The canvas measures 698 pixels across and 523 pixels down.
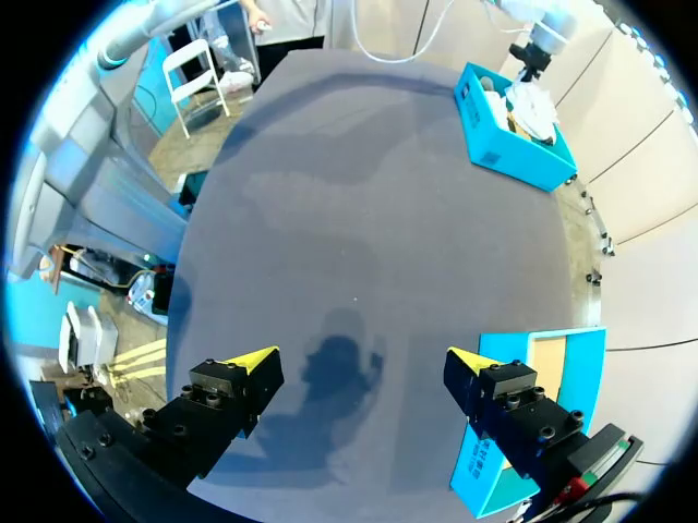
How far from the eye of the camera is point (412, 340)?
385mm

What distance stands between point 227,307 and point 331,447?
1.067 feet

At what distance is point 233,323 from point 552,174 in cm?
83.1

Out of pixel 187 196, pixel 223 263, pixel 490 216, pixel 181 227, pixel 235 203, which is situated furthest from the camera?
pixel 187 196

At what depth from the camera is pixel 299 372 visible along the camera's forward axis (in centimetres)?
35.8

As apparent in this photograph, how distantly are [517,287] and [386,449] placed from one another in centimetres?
42.9

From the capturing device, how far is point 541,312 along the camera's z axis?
414 mm

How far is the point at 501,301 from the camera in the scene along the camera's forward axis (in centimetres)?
41.3

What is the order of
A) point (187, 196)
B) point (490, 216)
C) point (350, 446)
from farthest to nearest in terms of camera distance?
point (187, 196)
point (490, 216)
point (350, 446)

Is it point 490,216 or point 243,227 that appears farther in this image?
point 490,216

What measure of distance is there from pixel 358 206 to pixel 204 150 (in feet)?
5.730

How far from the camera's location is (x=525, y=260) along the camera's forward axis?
1.441ft

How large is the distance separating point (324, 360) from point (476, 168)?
0.550m

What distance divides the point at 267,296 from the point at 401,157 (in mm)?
409

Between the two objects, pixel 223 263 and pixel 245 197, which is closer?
pixel 223 263

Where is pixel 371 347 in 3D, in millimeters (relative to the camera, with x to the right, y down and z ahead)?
(12, 135, 378)

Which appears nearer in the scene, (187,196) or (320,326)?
(320,326)

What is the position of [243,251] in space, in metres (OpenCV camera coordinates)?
(-0.232, -0.033, 0.400)

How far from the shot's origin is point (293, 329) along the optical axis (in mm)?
375

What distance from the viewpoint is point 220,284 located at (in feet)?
1.249

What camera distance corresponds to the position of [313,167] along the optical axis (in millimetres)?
453

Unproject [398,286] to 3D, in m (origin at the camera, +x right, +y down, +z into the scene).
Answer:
(0.061, 0.032, 0.406)

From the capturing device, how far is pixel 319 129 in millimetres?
482
